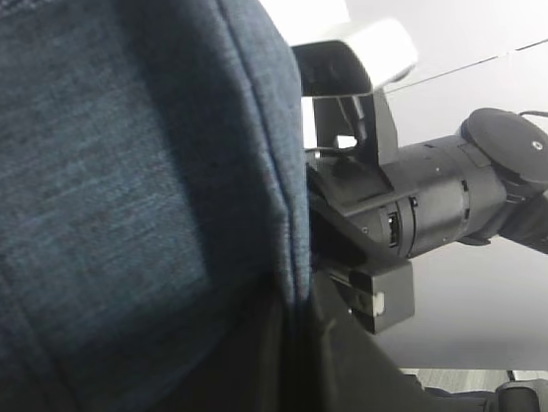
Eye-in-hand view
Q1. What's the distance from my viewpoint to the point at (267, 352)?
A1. 8.2 centimeters

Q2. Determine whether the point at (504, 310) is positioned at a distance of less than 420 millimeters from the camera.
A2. no

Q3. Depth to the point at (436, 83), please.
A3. 83.0 centimeters

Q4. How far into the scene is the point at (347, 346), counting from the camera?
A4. 8.4 centimeters

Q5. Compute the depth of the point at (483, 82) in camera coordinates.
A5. 80.6 centimeters

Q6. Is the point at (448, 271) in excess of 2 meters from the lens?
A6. no

